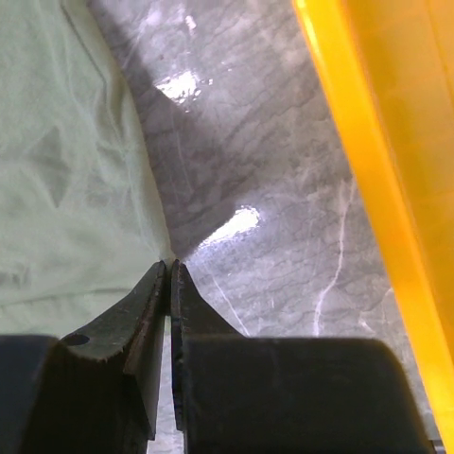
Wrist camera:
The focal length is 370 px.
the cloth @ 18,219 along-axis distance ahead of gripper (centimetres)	8
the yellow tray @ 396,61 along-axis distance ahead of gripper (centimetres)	8
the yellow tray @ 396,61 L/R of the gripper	right
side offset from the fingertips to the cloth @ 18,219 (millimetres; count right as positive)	-108
